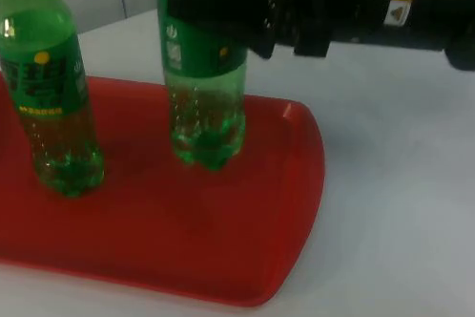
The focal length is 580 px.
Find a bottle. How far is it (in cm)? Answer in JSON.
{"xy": [31, 26], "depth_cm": 42.3}
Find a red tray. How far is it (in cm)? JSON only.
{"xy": [167, 226], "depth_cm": 51.6}
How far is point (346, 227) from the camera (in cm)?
51.2
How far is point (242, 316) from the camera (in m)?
0.457
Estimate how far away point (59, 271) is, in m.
0.478
